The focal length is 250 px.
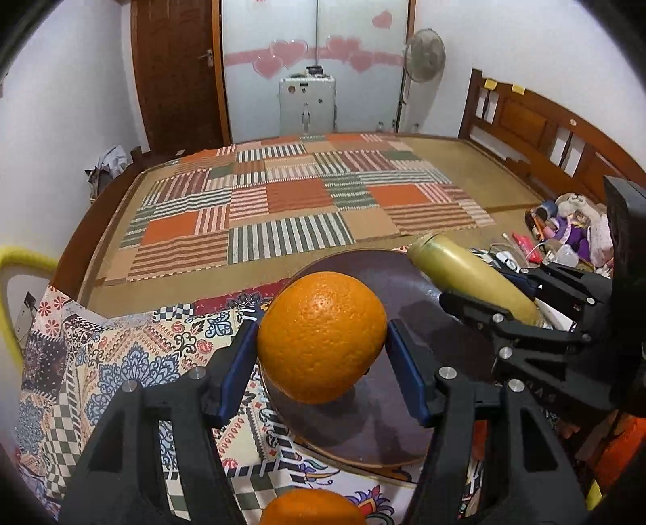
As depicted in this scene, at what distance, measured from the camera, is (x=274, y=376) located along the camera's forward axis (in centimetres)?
9.5

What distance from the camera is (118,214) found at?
0.66 m

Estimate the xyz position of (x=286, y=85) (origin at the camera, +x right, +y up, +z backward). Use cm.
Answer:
(-23.5, 108.6, -125.2)

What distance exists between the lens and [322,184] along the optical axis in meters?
0.75

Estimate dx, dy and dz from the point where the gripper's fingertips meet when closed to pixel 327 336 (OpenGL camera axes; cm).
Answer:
(0.2, 0.6, 4.0)

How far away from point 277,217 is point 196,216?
245 mm

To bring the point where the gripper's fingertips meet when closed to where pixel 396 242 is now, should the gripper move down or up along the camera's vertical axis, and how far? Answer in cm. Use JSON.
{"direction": "up", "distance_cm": 7.8}

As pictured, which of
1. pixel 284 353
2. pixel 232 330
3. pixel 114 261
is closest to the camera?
pixel 284 353

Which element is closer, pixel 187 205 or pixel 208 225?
pixel 208 225

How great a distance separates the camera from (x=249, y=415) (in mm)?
156

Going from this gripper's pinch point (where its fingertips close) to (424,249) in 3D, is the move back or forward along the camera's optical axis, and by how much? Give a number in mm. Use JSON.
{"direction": "forward", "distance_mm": 36}

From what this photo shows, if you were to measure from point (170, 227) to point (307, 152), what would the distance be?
60.5 centimetres

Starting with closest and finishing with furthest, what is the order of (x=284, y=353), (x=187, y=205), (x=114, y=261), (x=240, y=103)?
(x=284, y=353), (x=114, y=261), (x=187, y=205), (x=240, y=103)

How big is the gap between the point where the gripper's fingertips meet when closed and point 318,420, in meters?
0.07

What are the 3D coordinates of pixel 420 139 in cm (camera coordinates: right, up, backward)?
(54.3, 67.7, -119.5)

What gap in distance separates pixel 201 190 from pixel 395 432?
84.2cm

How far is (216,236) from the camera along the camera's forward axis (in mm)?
579

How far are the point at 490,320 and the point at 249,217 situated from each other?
607 mm

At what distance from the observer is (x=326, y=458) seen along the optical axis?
0.13m

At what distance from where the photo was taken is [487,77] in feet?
3.01

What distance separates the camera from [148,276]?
1.579 feet

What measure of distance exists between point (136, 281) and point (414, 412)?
62.3 centimetres

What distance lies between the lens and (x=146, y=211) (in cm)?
66.8

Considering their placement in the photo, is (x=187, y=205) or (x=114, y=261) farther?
(x=187, y=205)

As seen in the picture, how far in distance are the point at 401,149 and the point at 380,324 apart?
1.13 m

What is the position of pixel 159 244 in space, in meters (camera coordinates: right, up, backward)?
(-0.438, 0.042, -0.556)

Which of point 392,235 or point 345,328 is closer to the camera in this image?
point 345,328
